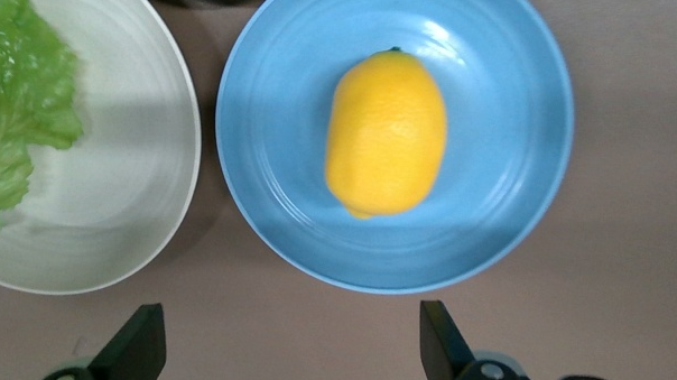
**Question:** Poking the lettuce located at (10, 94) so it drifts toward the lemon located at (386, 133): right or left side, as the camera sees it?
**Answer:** left

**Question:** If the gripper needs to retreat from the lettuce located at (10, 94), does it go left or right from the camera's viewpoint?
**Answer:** right

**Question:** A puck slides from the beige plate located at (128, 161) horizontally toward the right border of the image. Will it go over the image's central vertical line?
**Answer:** yes

